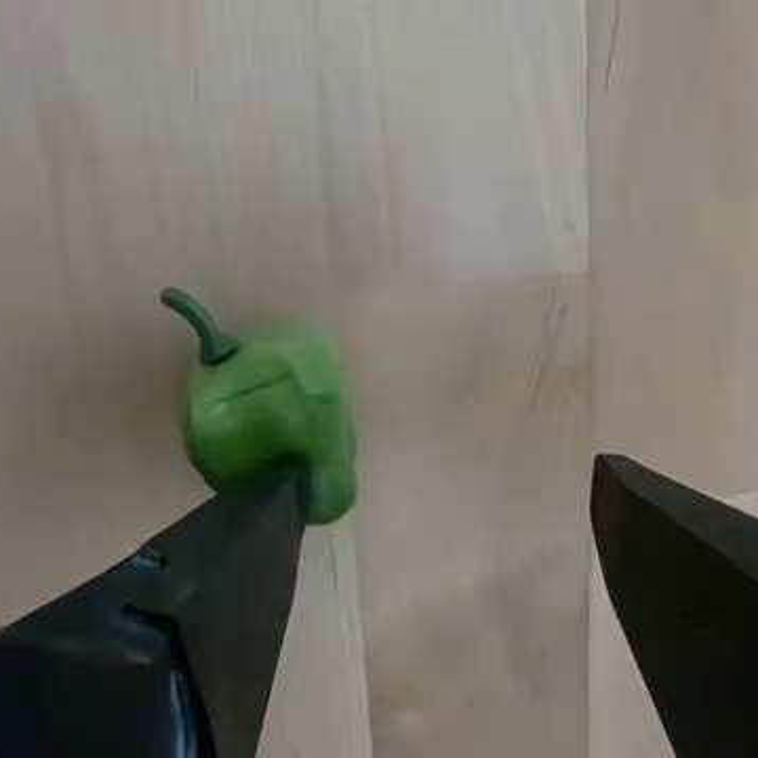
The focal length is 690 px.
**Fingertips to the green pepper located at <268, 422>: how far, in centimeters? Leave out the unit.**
2.9

